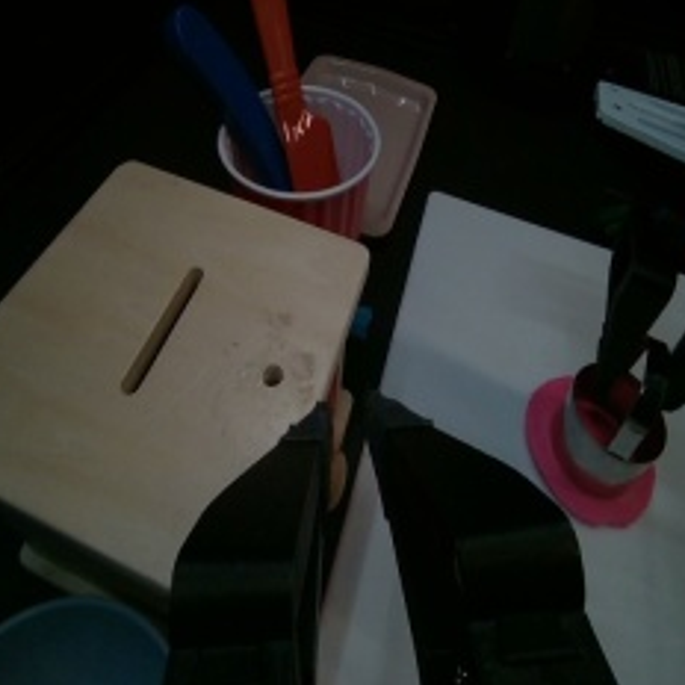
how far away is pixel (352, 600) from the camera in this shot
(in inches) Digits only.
9.8
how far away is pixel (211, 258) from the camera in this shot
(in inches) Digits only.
8.6
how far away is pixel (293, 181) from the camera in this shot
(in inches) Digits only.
11.8
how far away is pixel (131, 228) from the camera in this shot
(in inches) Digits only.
8.9
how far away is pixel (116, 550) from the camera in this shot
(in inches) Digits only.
6.0
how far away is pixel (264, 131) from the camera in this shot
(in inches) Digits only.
11.2
